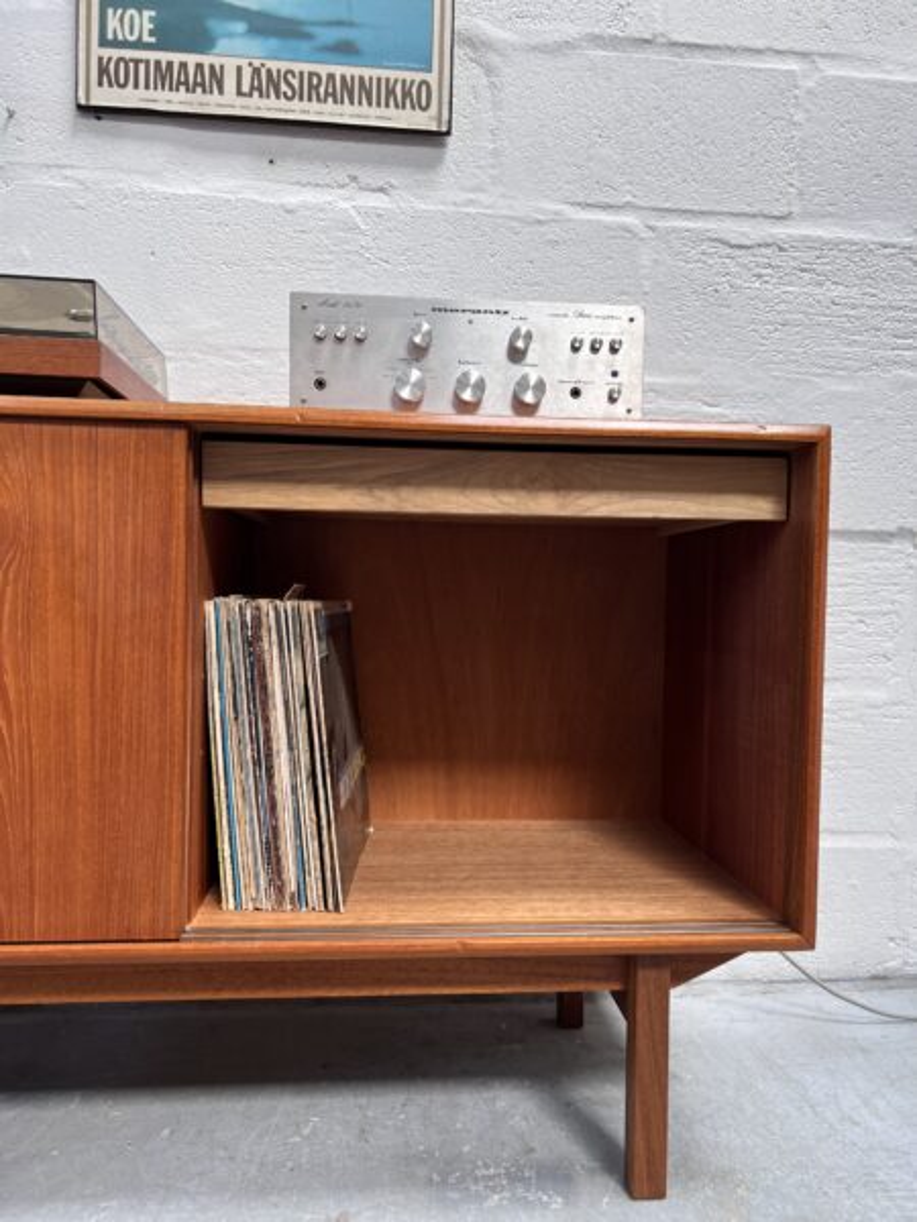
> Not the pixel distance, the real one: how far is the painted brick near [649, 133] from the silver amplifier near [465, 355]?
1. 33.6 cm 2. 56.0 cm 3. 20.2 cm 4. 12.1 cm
2
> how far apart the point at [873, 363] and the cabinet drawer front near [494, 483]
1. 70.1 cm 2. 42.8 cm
1
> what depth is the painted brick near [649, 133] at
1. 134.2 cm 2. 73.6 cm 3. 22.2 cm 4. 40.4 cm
1
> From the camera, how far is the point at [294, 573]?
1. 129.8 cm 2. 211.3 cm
1
